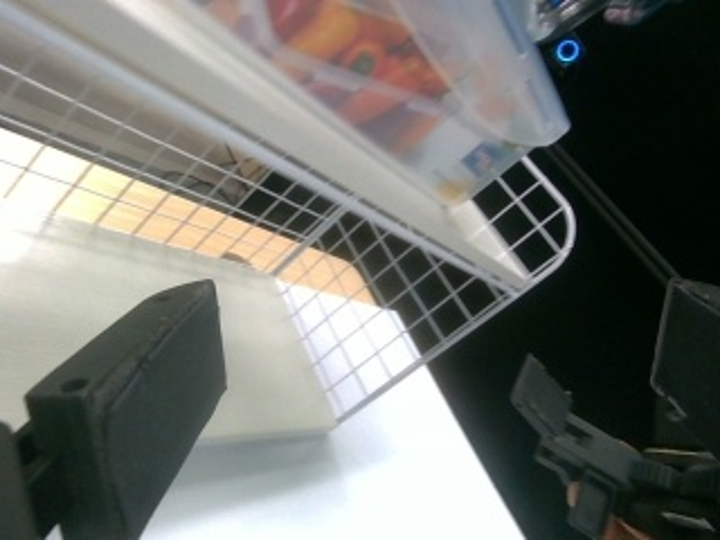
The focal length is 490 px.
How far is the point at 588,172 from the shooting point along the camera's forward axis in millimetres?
1180

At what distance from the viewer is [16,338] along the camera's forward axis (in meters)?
0.241

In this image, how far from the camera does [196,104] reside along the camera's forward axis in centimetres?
12.1

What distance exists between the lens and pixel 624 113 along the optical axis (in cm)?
115.3

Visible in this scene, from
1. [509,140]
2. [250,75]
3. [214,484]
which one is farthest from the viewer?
[214,484]

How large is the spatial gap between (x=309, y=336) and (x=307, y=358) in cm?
4.5

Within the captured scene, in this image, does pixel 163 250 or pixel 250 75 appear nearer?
pixel 250 75

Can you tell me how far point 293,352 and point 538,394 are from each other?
21.9 cm

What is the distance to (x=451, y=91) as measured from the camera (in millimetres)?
167

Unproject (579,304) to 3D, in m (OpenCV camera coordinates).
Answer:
(0.528, 0.084, 1.142)

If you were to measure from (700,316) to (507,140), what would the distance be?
14.1cm

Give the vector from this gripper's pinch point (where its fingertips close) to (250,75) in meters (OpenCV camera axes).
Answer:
(-0.045, -0.059, 0.017)

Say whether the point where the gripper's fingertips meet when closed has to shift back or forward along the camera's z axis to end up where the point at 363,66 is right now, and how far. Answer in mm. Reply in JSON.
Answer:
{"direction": "forward", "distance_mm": 33}

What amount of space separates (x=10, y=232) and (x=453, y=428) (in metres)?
0.462

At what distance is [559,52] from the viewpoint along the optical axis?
1.253 meters

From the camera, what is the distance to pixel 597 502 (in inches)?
9.25

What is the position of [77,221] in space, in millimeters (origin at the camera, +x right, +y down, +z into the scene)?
(-176, -30, 316)

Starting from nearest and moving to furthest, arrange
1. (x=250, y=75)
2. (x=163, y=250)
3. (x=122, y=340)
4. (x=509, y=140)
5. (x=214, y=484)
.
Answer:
1. (x=122, y=340)
2. (x=250, y=75)
3. (x=509, y=140)
4. (x=214, y=484)
5. (x=163, y=250)

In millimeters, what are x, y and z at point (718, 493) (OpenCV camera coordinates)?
(155, 96, 199)

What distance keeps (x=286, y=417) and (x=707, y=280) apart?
105.3 centimetres

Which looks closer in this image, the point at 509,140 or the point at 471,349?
the point at 509,140

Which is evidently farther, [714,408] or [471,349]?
[471,349]

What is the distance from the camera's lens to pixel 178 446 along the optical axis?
0.266 ft

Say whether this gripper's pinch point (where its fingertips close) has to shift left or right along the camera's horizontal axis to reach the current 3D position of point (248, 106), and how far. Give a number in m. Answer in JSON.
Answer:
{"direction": "left", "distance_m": 0.045}

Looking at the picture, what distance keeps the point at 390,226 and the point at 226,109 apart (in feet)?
0.292

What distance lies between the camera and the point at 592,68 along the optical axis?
1205mm

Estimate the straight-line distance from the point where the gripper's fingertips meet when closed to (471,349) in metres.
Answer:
1.204
